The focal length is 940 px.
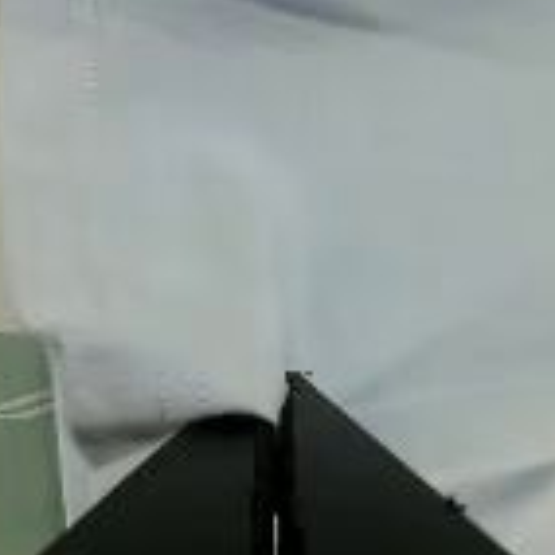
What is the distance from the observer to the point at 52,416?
23.9 cm

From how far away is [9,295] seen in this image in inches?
8.73

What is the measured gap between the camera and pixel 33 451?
24.2 centimetres

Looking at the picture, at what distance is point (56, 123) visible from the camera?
0.21m

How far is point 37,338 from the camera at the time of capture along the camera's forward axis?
0.751 feet
